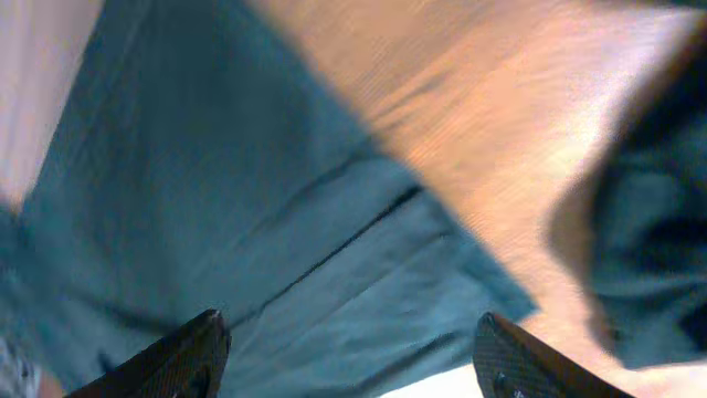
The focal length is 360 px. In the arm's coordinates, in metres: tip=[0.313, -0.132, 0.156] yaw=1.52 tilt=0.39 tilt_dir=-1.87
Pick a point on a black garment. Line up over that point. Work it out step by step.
Black garment: pixel (652, 254)
Spot straight below the gripper: (442, 174)
Gap right in the picture ≈ 0.117 m
Gap up in the picture ≈ -0.027 m
Picture right, in the arm's axes = (cos(yaw), sin(yaw)) = (cos(1.52), sin(1.52)) = (0.051, 0.999)
Picture up, in the arm's axes = (-sin(yaw), cos(yaw)) = (-0.999, 0.051)
Move = gap right × picture right + gap up × picture up = 0.117 × (0.051, 0.999) + (-0.027) × (-0.999, 0.051) = (0.033, 0.116) m
New position = tip + move = (0.313, -0.132) + (0.033, 0.116) = (0.346, -0.016) m
Length of the move = √(0.033² + 0.116²) = 0.121 m
Already lined up (within 0.02 m)? 0.121 ≥ 0.02, so no
